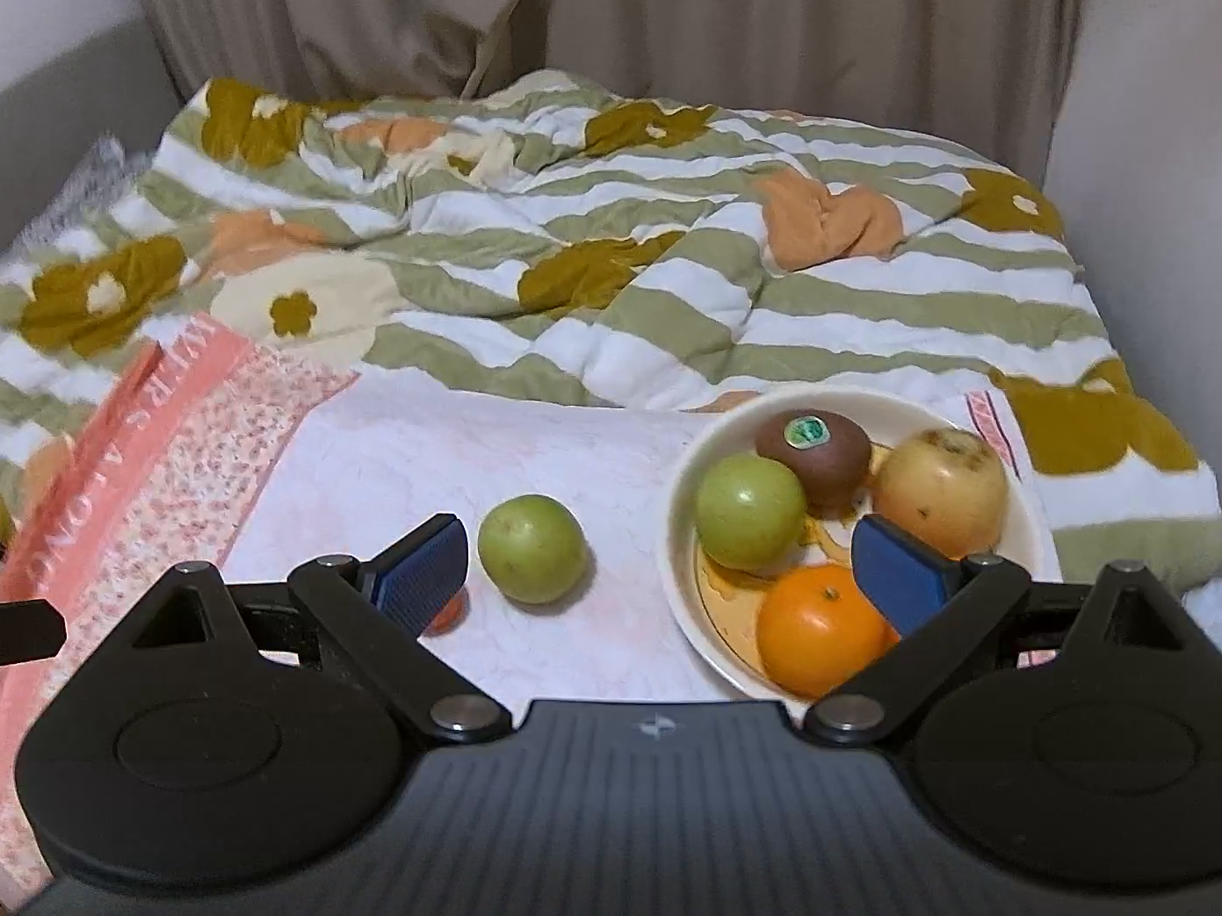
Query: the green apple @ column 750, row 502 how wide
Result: ~5.2 centimeters
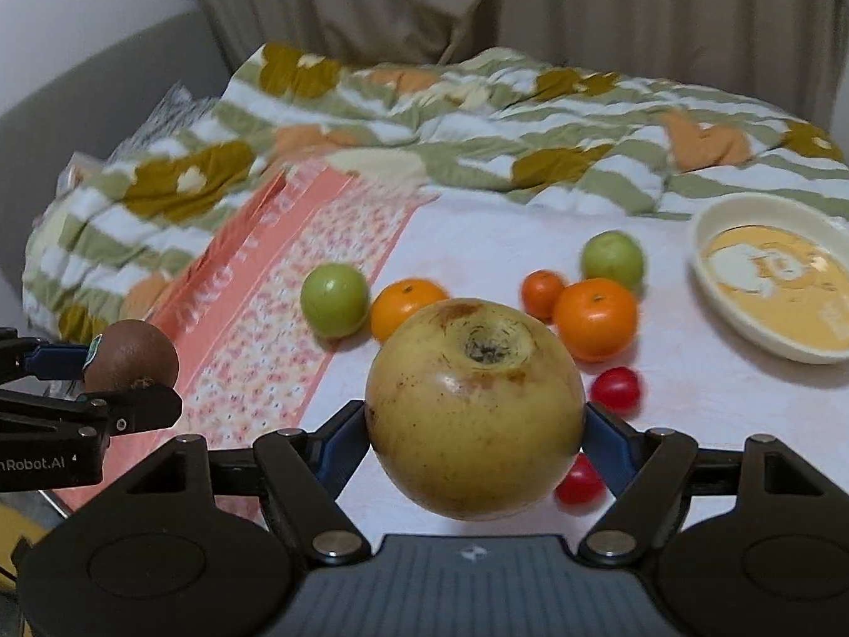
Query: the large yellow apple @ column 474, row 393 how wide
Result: ~5.8 centimeters
